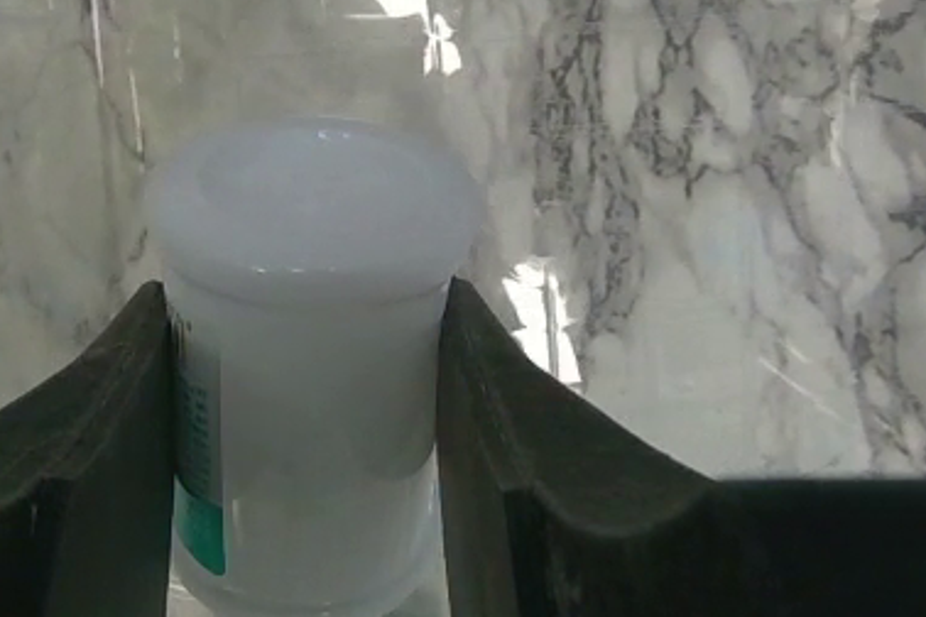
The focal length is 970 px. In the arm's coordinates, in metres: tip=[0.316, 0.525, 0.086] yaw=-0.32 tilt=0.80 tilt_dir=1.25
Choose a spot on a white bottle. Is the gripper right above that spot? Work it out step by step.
White bottle: pixel (314, 238)
Going straight down, the gripper lands at: (317, 298)
Error right in the picture ≈ 0.001 m
Error up in the picture ≈ 0.013 m
Picture right, in the arm's axes = (cos(yaw), sin(yaw)) = (cos(-0.32), sin(-0.32)) = (0.949, -0.315)
Picture up, in the arm's axes = (-sin(yaw), cos(yaw)) = (0.315, 0.949)
Move = error right · picture right + error up · picture up = 0.001 · (0.949, -0.315) + 0.013 · (0.315, 0.949) = (0.005, 0.012) m
New position = tip + move = (0.316, 0.525) + (0.005, 0.012) = (0.321, 0.537) m
Length of the move = √(0.005² + 0.012²) = 0.013 m
Lined up (within 0.02 m)? 0.013 < 0.02, so yes
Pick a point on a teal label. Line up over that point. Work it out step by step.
Teal label: pixel (199, 385)
Going straight down, the gripper lands at: (317, 298)
Error right in the picture ≈ -0.014 m
Error up in the picture ≈ -0.006 m
Picture right, in the arm's axes = (cos(yaw), sin(yaw)) = (cos(-0.32), sin(-0.32)) = (0.949, -0.315)
Picture up, in the arm's axes = (-sin(yaw), cos(yaw)) = (0.315, 0.949)
Move = error right · picture right + error up · picture up = -0.014 · (0.949, -0.315) + (-0.006) · (0.315, 0.949) = (-0.015, -0.001) m
New position = tip + move = (0.316, 0.525) + (-0.015, -0.001) = (0.301, 0.524) m
Length of the move = √((-0.015)² + (-0.001)²) = 0.015 m
Lined up to begin with (within 0.02 m)? 0.015 < 0.02, so yes
